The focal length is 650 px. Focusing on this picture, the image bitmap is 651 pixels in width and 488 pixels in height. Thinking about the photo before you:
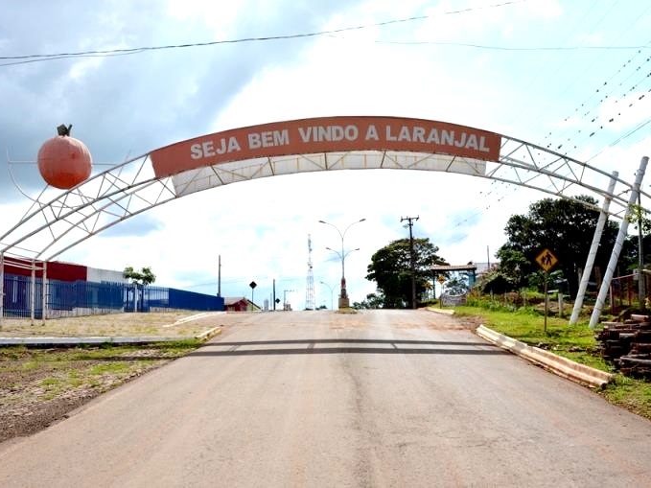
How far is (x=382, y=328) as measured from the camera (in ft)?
76.4

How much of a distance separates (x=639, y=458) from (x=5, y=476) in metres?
6.48

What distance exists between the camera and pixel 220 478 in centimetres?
603

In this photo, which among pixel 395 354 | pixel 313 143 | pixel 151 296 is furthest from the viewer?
pixel 151 296

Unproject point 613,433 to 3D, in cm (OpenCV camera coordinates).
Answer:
(356, 235, 806)

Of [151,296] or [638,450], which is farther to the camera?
[151,296]

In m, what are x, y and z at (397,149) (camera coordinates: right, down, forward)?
(2.26, -2.98, 20.33)

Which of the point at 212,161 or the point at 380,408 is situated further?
the point at 212,161

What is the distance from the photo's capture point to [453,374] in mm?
12870

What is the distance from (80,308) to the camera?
3616 cm

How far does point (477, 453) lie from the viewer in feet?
22.8

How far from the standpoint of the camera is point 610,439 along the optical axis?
7.74 meters

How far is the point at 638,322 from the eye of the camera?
1376 centimetres

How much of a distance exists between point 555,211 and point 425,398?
192 ft

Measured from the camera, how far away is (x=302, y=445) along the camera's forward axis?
7262 millimetres

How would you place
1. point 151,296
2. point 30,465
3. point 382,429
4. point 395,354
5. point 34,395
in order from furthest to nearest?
point 151,296 → point 395,354 → point 34,395 → point 382,429 → point 30,465

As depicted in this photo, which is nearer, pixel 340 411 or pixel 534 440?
pixel 534 440

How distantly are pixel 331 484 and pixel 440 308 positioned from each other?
3648 centimetres

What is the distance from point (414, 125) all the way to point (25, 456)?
15880 mm

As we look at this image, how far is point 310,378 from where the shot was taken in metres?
12.1

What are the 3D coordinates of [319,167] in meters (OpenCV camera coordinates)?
(-0.20, -2.60, 21.91)

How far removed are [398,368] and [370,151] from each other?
8.96 m

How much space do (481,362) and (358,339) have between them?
4.93m
